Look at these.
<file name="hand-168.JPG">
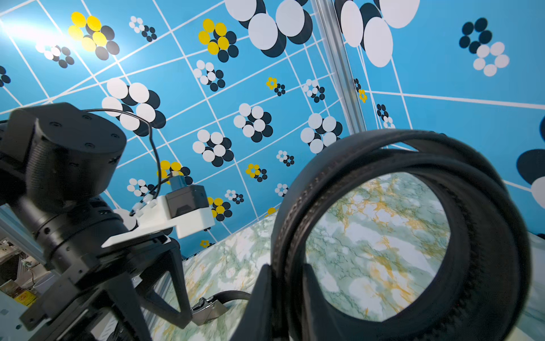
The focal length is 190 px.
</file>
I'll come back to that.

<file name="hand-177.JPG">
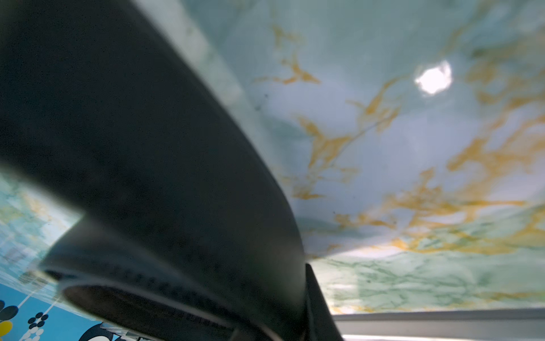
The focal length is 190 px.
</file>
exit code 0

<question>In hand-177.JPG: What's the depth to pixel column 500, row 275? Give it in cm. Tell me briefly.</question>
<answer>That's 7.9 cm.</answer>
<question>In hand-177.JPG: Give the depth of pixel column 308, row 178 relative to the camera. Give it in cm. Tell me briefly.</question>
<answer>It's roughly 6.8 cm from the lens.</answer>
